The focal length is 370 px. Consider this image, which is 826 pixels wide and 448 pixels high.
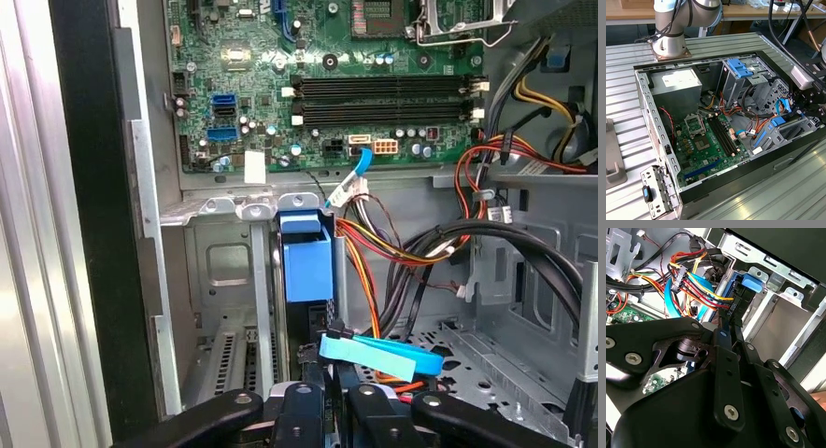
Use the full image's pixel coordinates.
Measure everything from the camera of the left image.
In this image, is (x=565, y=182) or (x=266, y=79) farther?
(x=266, y=79)

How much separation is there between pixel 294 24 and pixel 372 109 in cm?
8.9

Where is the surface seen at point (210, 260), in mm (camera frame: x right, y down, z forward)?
(-77, 28, 322)

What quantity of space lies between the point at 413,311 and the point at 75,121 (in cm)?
29.3

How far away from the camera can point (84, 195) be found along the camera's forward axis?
0.135 meters

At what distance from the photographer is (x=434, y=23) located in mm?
289

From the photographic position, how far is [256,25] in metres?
0.285

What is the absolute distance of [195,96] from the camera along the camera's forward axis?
0.286m

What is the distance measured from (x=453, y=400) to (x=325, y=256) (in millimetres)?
78

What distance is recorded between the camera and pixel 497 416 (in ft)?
0.320

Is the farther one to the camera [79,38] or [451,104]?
[451,104]

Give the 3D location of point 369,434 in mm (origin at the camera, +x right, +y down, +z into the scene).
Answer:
(17, 51, 91)

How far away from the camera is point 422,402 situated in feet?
0.348

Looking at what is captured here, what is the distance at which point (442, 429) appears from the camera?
10.0 cm

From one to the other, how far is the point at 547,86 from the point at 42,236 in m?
0.457

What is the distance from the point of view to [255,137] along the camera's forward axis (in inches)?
11.58

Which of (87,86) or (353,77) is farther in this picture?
(353,77)
